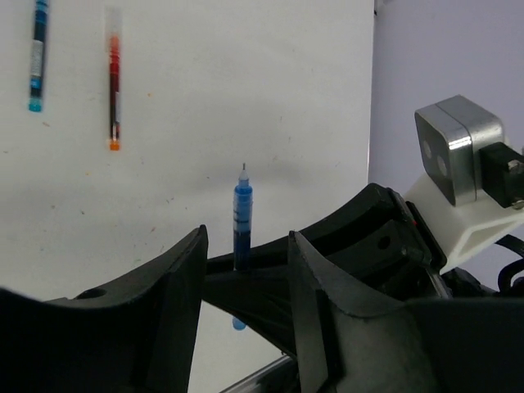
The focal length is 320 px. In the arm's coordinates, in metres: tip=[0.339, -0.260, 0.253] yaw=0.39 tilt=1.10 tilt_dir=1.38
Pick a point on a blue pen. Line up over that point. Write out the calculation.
Blue pen: at (41, 14)
Going straight down, the gripper lands at: (81, 208)
Error right in the picture ≈ -0.033 m
Error up in the picture ≈ 0.170 m
Picture right, in the arm's axes = (cos(yaw), sin(yaw)) = (cos(0.39), sin(0.39)) = (0.925, 0.380)
Picture up, in the arm's axes = (-sin(yaw), cos(yaw)) = (-0.380, 0.925)
Move = error right * picture right + error up * picture up = -0.033 * (0.925, 0.380) + 0.170 * (-0.380, 0.925) = (-0.095, 0.145) m
New position = tip + move = (0.339, -0.260) + (-0.095, 0.145) = (0.244, -0.115) m
Distance to move = sqrt((-0.095)^2 + 0.145^2) = 0.173 m
Lined up before moving (within 0.02 m)? 0.173 >= 0.02, so no
